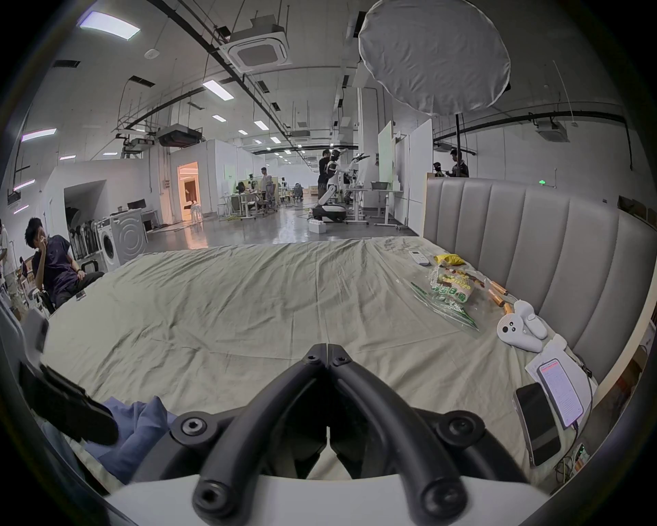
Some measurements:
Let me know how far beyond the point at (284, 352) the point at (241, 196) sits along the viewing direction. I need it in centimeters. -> 522.0 cm.
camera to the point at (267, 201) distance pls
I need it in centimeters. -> 593.0 cm.
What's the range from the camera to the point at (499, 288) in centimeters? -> 46.9 cm.
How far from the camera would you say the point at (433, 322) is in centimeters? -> 39.5 cm.
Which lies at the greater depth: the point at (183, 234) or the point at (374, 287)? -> The point at (183, 234).
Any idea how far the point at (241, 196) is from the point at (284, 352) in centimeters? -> 631.9 cm.
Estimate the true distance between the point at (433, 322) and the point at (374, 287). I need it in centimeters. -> 20.4 cm.
